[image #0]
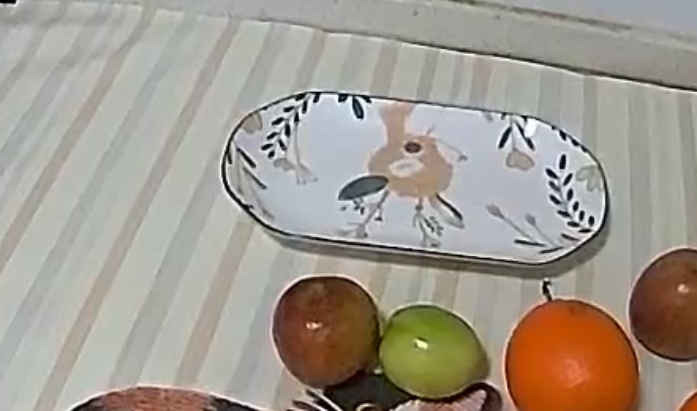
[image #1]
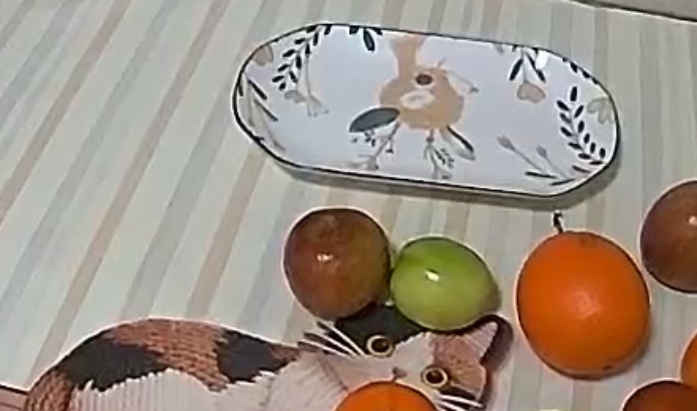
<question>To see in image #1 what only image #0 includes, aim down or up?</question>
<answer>up</answer>
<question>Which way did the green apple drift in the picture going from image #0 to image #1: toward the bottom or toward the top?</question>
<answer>toward the top</answer>
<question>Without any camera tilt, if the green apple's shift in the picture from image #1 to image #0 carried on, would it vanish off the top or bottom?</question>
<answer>bottom</answer>
